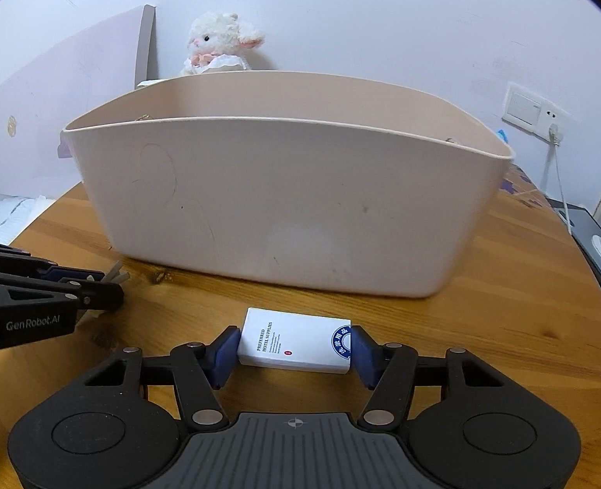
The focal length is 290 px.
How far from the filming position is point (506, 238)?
26.6 cm

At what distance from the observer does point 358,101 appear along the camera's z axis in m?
0.272

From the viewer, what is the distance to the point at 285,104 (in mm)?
284

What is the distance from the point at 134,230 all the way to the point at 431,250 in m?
0.184

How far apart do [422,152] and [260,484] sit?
4.81 inches

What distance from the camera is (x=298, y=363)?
0.129 m

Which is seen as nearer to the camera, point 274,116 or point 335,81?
point 335,81

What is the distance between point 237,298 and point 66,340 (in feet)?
0.426

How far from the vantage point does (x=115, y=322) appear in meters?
0.162

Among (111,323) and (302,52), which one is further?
(302,52)

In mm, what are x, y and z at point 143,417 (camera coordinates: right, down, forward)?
(-35, 38, 49)

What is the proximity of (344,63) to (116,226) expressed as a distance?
19.76 inches

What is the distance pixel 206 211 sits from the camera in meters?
0.148

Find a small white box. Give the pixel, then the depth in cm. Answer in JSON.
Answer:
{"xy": [293, 343], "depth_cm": 13.0}

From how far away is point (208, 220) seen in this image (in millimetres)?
152

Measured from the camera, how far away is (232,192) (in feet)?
0.448

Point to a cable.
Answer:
(559, 169)

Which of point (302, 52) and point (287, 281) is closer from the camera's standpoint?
point (287, 281)

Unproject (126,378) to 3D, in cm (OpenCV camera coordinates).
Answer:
(-4.9, 3.7, 6.5)
